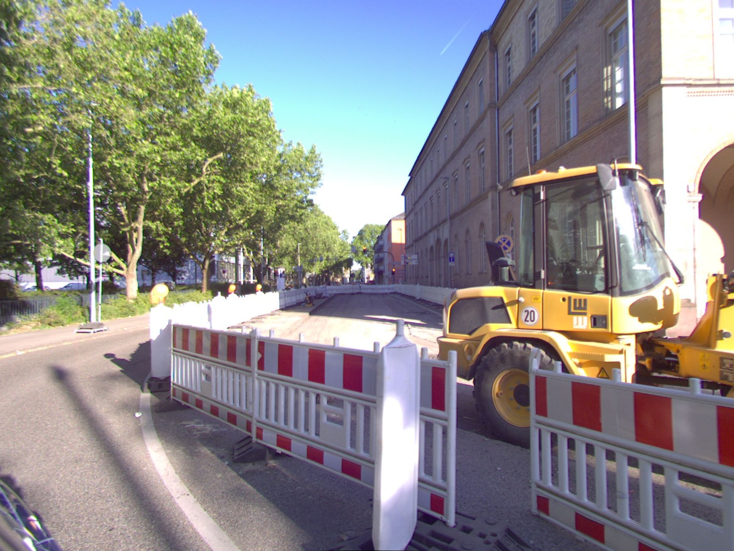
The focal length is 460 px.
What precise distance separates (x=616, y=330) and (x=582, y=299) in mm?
387

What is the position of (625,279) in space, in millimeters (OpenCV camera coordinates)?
(2348, 38, 4156)

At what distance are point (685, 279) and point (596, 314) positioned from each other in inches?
36.5

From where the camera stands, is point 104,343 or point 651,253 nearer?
point 651,253

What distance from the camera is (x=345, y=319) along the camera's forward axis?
2154 centimetres

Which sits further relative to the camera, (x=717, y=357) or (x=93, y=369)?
(x=93, y=369)

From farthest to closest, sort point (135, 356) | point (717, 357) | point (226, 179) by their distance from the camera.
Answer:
1. point (226, 179)
2. point (135, 356)
3. point (717, 357)

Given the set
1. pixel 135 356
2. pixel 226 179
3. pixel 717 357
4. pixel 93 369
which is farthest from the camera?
pixel 226 179

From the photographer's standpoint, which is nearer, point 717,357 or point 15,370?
point 717,357

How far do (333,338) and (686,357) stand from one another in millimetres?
10892

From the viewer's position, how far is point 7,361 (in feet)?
33.0

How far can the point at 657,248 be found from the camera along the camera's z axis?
423cm

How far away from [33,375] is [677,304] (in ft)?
32.0

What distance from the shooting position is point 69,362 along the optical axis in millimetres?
9825

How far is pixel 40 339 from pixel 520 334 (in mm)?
14323

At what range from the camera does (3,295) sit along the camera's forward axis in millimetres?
23457

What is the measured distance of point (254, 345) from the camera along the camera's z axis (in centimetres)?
1192

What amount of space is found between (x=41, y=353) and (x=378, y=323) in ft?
38.6

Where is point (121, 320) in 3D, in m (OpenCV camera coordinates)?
(-11.34, 2.00, 21.21)

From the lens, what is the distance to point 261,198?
3402 centimetres

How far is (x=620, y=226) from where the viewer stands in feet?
13.7

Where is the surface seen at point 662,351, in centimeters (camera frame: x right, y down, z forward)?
(282, 70, 436)

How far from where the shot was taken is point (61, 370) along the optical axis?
8.78m
